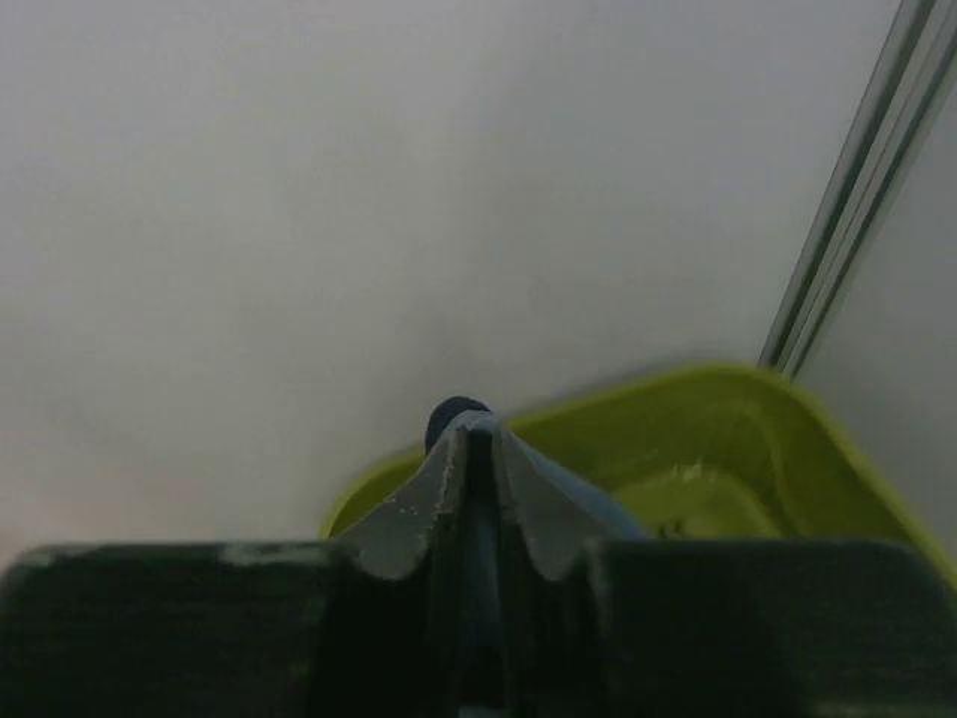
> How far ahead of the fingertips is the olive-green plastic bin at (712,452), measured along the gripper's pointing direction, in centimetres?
19.8cm ahead.
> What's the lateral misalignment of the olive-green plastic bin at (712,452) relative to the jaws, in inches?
That's 8.2in to the right.
